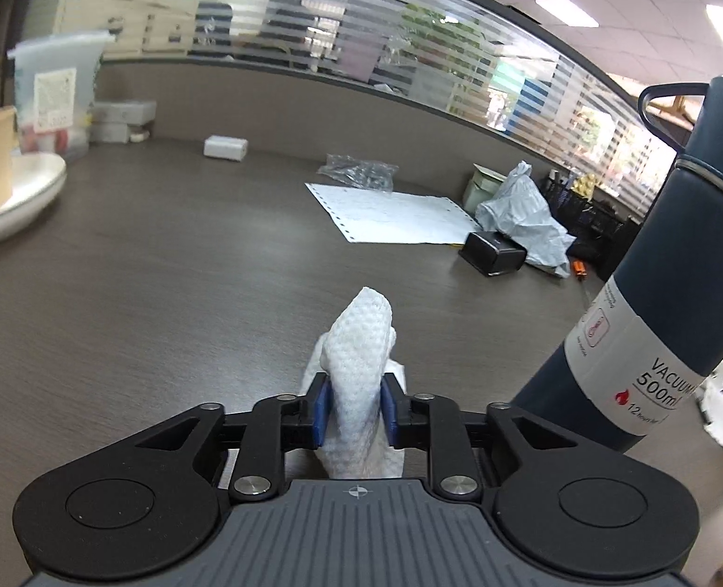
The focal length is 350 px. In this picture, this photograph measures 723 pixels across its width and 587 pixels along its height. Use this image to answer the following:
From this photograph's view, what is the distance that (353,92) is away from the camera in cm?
44.3

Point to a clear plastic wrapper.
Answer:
(359, 168)

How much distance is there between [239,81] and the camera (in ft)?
1.342

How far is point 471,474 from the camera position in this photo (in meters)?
0.061

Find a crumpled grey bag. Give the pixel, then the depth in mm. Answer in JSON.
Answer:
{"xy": [523, 217], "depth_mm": 408}

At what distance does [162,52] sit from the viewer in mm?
365

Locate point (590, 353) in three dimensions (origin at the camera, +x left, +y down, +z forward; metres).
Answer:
(-0.090, 0.023, 0.115)

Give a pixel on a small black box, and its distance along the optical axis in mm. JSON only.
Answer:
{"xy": [495, 259], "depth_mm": 339}

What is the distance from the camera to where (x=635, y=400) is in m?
0.097

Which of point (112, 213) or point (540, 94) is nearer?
point (112, 213)

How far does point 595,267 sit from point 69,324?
0.705m

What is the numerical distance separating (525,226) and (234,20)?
1.611 ft

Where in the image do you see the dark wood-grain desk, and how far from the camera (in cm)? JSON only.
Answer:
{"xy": [171, 268], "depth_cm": 21.8}

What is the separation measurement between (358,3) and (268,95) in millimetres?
188

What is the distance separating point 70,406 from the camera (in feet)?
0.390

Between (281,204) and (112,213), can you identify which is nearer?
(112,213)

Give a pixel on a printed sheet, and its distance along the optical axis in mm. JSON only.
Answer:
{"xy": [387, 212], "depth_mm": 401}

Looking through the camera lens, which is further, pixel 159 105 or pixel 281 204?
pixel 159 105

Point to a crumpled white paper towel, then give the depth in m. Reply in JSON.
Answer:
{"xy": [359, 343], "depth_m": 0.130}

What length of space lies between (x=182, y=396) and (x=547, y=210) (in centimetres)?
47.8

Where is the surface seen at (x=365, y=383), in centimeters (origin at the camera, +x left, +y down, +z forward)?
(-0.2, 3.2, 12.3)

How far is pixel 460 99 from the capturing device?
465 mm

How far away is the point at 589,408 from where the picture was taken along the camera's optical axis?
0.367ft
